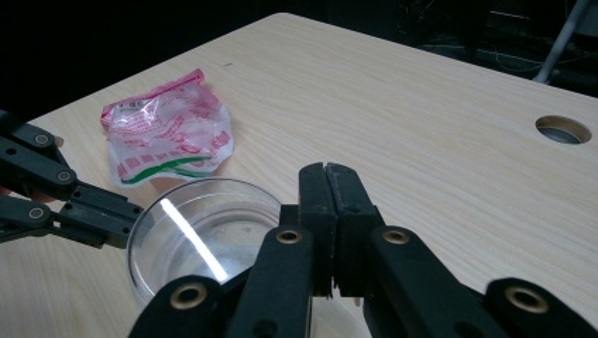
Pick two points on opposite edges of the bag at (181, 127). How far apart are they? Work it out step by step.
Physical span ≈ 12.9 cm
Edges: (108, 143), (229, 117)
Apparent span = √((229 − 108)² + (143 − 117)²) = 124 px
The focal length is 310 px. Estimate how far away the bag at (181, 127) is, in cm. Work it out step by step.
Distance = focal length × physical span / apparent span = 310 × 12.9 / 124 = 32.2 cm
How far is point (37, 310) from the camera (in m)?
0.24
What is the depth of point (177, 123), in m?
0.35
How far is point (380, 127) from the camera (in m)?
0.36
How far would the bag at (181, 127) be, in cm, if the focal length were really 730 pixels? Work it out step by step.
Distance = focal length × physical span / apparent span = 730 × 12.9 / 124 = 75.9 cm
